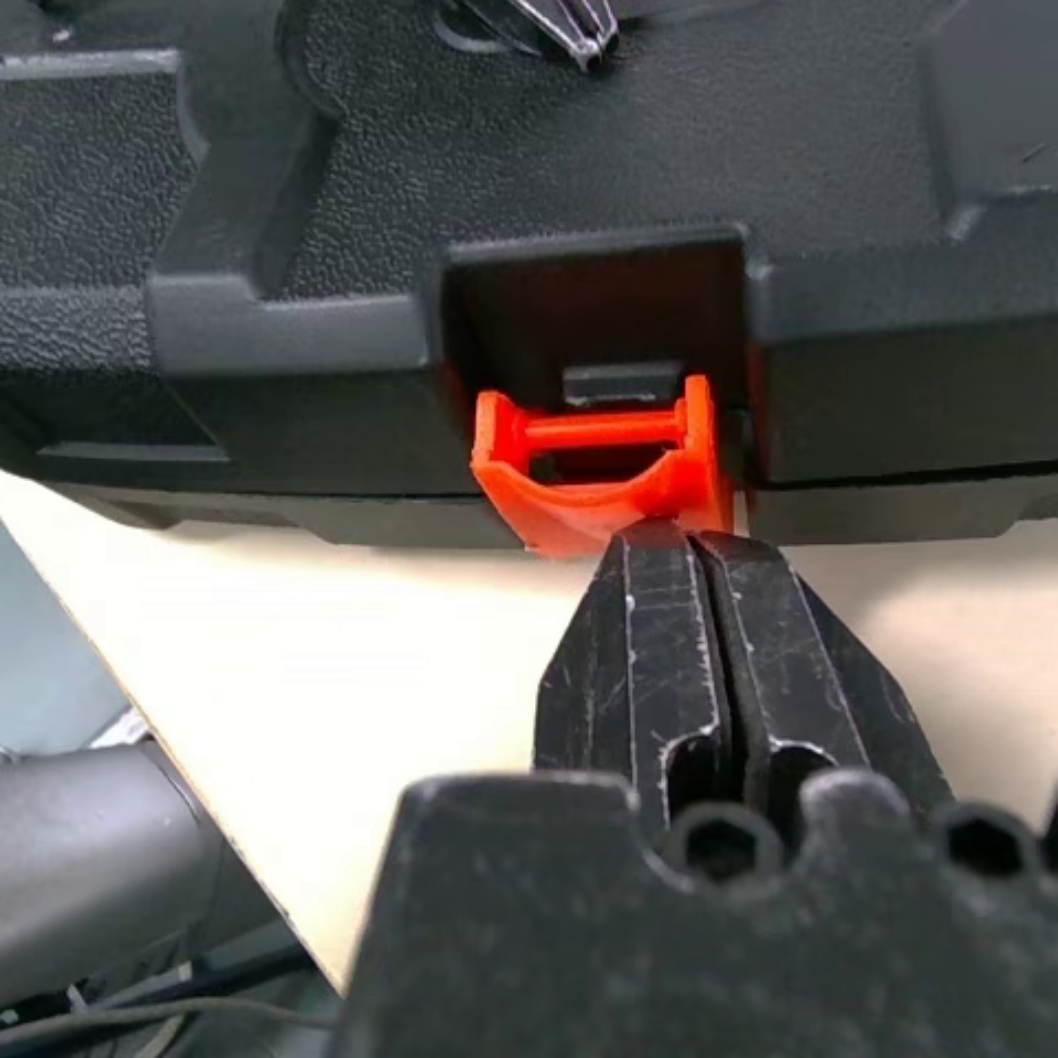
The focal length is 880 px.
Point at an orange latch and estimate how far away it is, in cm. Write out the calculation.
Pixel: (558, 519)
Endpoints: (477, 477), (715, 459)
Size in the image = sqrt((715 - 477)^2 + (477 - 459)^2) = 239 px
Physical size ≈ 2.7 cm
Depth = focal length * physical size / size in the image = 880 * 2.7 / 239 = 9.9 cm
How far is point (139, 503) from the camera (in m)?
0.145
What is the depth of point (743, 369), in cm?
10.2
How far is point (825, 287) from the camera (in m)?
0.087
